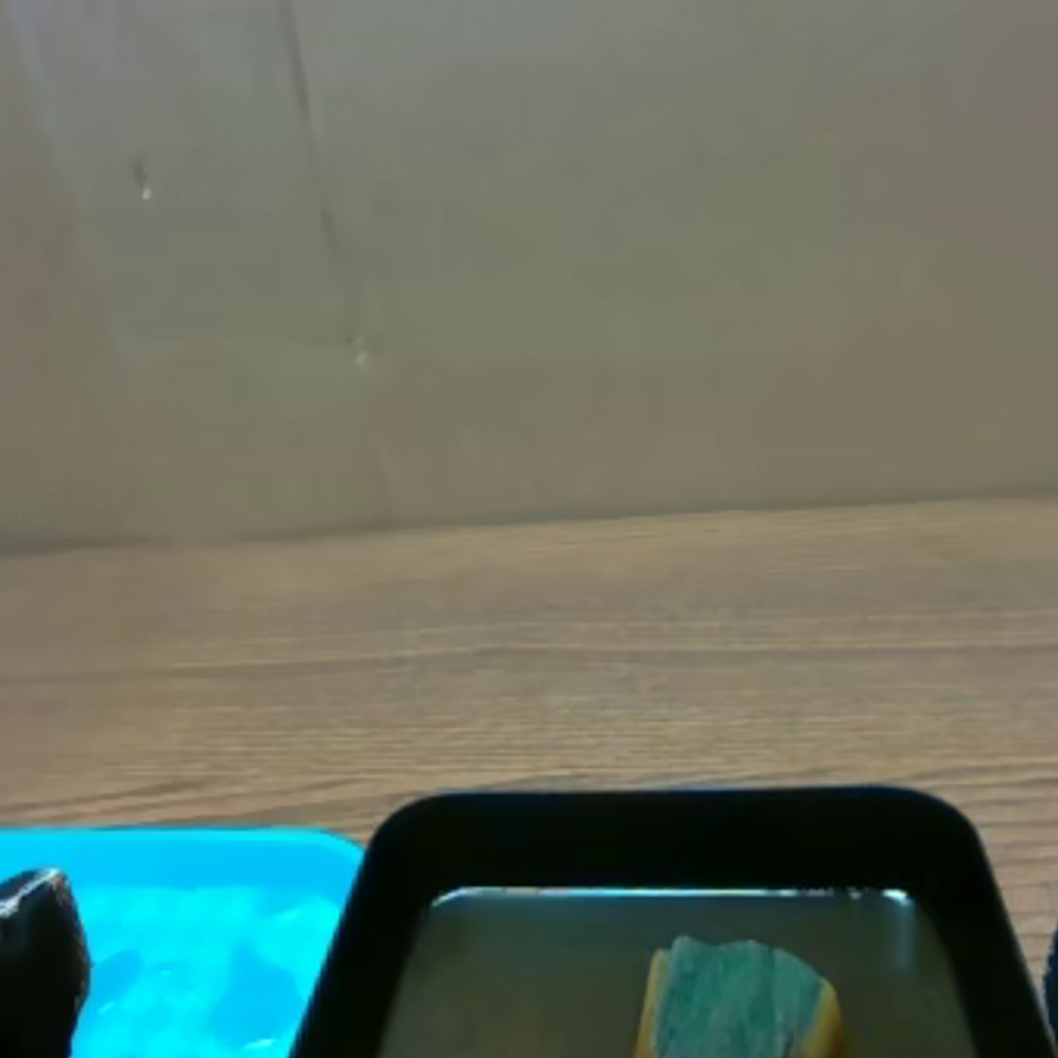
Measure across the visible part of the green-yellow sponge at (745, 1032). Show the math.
Physical span: about 5.2 cm
Endpoints: (643, 1027), (839, 1037)
Apparent span = sqrt((839 - 643)^2 + (1037 - 1027)^2) = 196 px
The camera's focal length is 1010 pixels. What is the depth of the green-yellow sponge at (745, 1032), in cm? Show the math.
Depth = focal length * physical span / apparent span = 1010 * 5.2 / 196 = 26.8 cm
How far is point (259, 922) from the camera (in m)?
0.352
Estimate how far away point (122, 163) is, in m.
0.567
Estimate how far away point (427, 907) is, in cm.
34.5
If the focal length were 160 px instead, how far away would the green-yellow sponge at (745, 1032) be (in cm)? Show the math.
Depth = focal length * physical span / apparent span = 160 * 5.2 / 196 = 4.2 cm
